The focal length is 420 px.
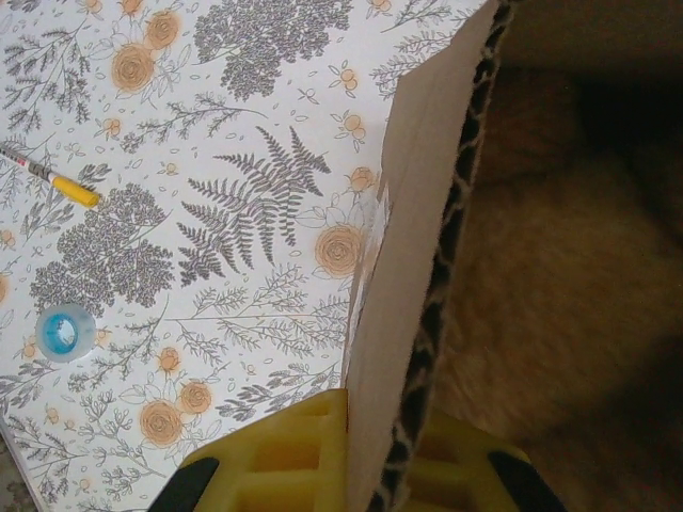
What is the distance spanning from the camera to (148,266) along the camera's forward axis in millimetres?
354

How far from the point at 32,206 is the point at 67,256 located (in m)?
0.058

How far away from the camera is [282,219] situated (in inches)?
13.13

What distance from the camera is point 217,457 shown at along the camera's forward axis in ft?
0.210

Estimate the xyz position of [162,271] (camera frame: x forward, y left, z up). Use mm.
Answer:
(352, 155, -13)

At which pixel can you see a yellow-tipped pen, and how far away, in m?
(58, 185), 0.357 m

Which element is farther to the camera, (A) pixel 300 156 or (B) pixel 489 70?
(A) pixel 300 156

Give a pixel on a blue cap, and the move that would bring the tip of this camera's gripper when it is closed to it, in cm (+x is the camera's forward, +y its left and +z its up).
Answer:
(67, 332), offset (26.1, 24.1, -3.1)

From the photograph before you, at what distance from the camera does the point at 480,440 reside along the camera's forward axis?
2.62 inches

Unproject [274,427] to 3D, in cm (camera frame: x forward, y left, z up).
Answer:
(7.3, 1.2, -3.0)

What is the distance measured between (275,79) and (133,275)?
20.5 cm

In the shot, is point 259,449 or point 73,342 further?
point 73,342

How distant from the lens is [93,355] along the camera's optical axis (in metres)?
0.366

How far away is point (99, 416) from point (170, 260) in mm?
156

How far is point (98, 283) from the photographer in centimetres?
36.3

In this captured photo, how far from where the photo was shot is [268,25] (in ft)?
1.088

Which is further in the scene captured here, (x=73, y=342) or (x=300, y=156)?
(x=73, y=342)

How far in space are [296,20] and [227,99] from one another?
0.272 ft

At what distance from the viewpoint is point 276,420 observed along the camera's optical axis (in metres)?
0.075
